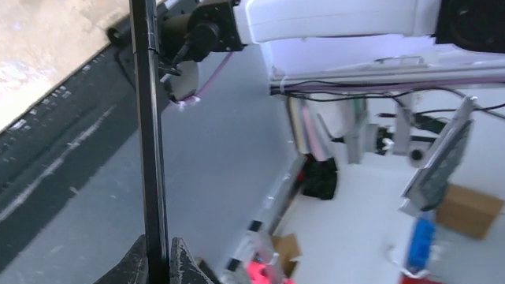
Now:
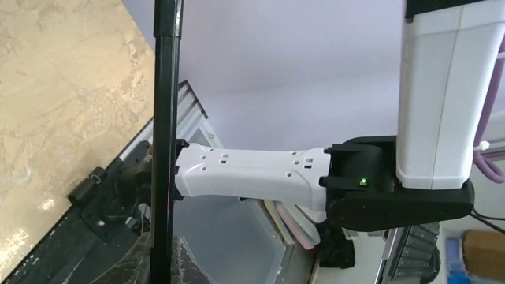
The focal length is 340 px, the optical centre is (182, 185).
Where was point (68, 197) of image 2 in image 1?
[108, 32]
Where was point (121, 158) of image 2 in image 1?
[166, 5]
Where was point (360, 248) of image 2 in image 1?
[344, 184]
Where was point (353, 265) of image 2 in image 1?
[331, 198]
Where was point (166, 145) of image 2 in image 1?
moved
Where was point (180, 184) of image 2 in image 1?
[244, 34]
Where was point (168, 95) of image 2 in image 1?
moved
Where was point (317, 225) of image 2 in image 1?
[333, 140]
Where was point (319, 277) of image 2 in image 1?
[298, 203]
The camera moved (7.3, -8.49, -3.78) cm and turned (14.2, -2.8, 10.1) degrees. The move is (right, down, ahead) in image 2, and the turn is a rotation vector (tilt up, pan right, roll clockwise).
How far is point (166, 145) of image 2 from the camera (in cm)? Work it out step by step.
Same point in image 1: it moved, so can't triangulate
Depth ≈ 10.7 cm
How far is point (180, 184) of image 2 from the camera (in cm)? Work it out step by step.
Same point in image 1: (244, 34)
Lens distortion: small
Without the rotation = (244, 34) rotated by (-14.2, 2.8, -10.1) degrees = (237, 116)
Disparity in y = 116 - 184 = -68 px
Pixels from centre = 116 - 185 = -69 px
Depth = (focal length · move down - pixels from centre · move ahead) / disparity = (340 · (-8.49) - (-69) · (-3.78)) / (-68) = (-2886.6 - 260.82) / (-68) = -3147.42 / (-68) = 46.3 cm
